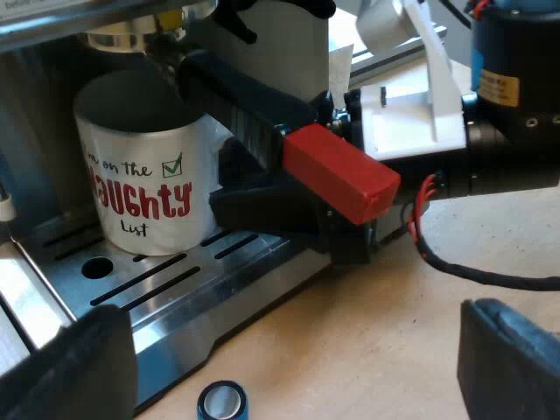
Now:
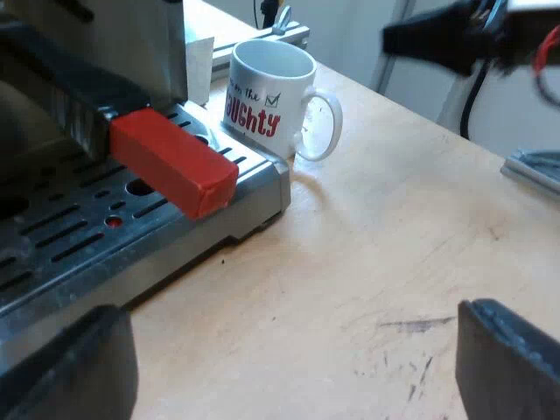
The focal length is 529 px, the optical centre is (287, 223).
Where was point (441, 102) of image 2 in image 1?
out of view
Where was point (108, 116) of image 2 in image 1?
[283, 132]
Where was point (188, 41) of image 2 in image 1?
[330, 50]
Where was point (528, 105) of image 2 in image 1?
out of view
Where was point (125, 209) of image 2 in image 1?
hidden
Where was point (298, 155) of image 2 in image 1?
hidden
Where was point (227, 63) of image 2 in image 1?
[364, 68]
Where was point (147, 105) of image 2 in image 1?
[314, 120]
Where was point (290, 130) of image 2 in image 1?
hidden
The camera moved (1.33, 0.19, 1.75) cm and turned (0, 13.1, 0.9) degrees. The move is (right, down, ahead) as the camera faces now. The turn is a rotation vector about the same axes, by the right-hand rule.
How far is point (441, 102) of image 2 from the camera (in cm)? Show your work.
Match in image 1: out of view, so can't triangulate
Estimated depth ≈ 140.4 cm
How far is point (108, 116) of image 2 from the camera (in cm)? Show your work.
Match in image 1: (283, 132)
Lens distortion: small
Corrected for the turn = (283, 132) rotated by (0, -13.1, -0.9) degrees = (158, 130)
Shift in x = 158 - 108 = 50 px
Pixels from centre = 158 - 287 = -129 px
Depth = (focal length * move right - pixels from centre * move ahead) / shift = (529 * 1.33 - (-129) * 1.75) / 50 = (703.57 - (-225.75)) / 50 = 929.32 / 50 = 18.6 cm
